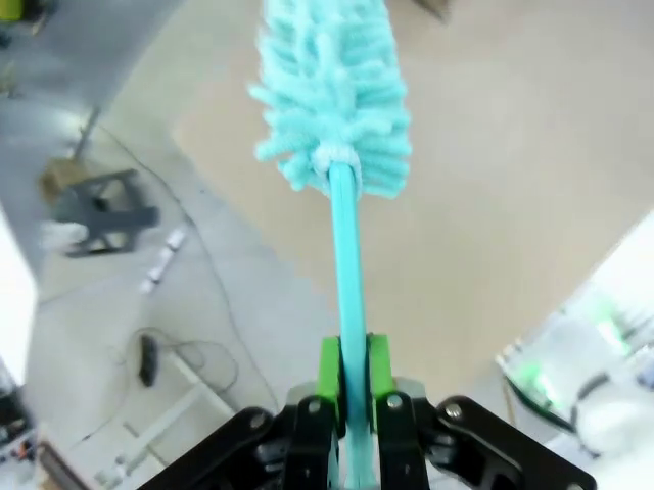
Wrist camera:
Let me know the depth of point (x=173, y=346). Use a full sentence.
The camera sees point (x=173, y=346) at a depth of 180.3 cm.
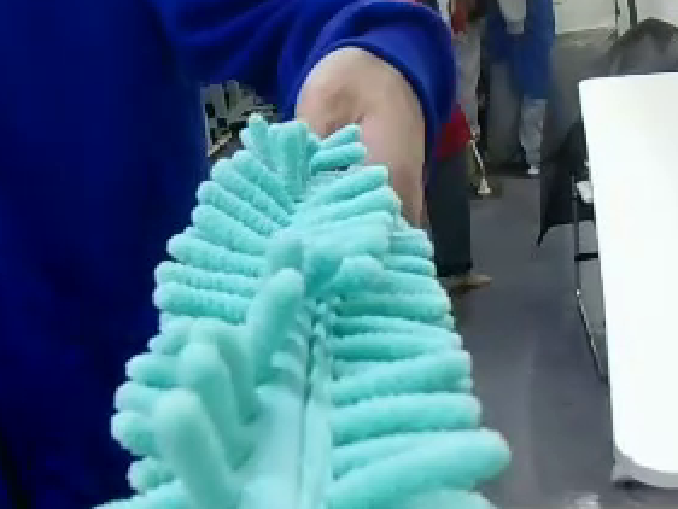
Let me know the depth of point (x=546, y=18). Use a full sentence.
The camera sees point (x=546, y=18) at a depth of 314.3 cm.
